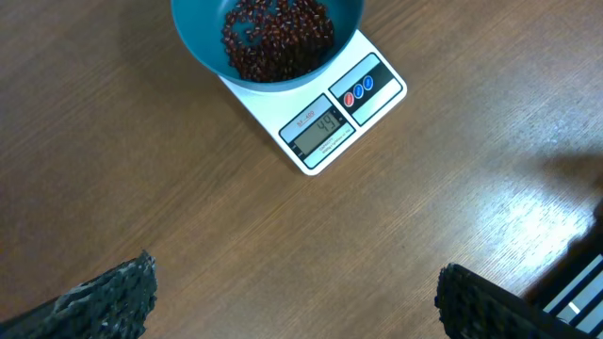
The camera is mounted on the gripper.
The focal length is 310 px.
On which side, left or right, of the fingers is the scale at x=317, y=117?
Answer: Right
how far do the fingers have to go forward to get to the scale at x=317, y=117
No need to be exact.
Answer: ~26 centimeters
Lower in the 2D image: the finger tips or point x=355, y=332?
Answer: Point x=355, y=332
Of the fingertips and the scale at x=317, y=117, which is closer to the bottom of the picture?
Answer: The fingertips
